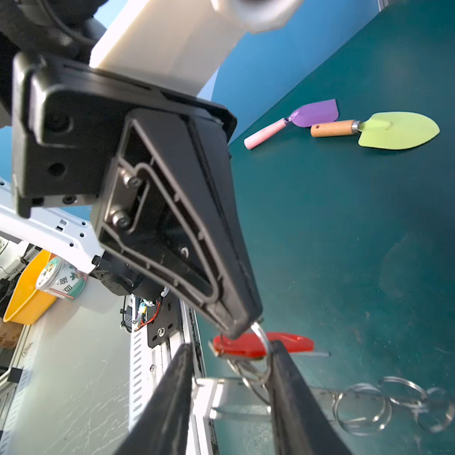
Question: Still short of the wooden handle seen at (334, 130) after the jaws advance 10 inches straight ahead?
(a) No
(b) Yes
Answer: (b) Yes

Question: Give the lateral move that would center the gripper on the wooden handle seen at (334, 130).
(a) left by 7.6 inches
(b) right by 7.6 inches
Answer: (b) right by 7.6 inches

